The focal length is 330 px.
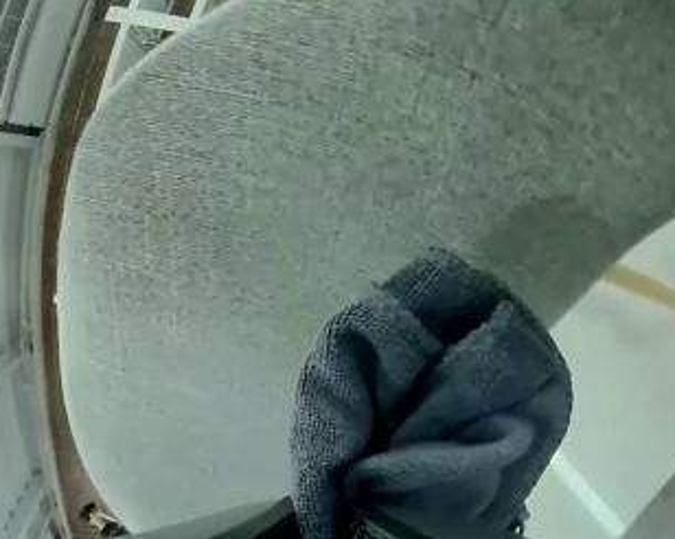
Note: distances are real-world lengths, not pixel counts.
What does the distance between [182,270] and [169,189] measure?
36 millimetres

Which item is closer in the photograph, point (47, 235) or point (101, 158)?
point (101, 158)

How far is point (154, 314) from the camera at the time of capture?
0.149 metres

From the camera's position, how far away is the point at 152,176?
0.413ft

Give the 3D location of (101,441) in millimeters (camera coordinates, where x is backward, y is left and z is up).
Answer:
(-161, 148, -101)

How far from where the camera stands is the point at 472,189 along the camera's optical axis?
12.0 cm

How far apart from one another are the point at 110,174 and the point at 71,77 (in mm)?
3189

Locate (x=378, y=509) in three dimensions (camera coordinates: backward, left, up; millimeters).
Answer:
(-85, -13, -73)

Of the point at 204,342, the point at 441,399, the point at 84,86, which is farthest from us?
the point at 84,86

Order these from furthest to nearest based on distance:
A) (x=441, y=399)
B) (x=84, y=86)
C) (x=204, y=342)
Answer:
(x=84, y=86), (x=204, y=342), (x=441, y=399)

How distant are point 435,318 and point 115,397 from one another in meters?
0.178

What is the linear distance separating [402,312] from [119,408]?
170 millimetres

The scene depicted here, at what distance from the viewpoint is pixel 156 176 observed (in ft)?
0.413

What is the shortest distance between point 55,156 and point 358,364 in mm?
3283

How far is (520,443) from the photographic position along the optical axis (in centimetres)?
9.4

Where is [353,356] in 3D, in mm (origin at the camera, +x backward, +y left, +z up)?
(-102, -5, -27)

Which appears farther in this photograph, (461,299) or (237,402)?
(237,402)

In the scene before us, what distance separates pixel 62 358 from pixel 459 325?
219mm

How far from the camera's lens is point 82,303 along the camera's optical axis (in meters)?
0.151

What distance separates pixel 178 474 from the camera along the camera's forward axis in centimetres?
15.9

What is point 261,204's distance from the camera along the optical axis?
5.13 inches

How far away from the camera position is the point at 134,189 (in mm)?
129
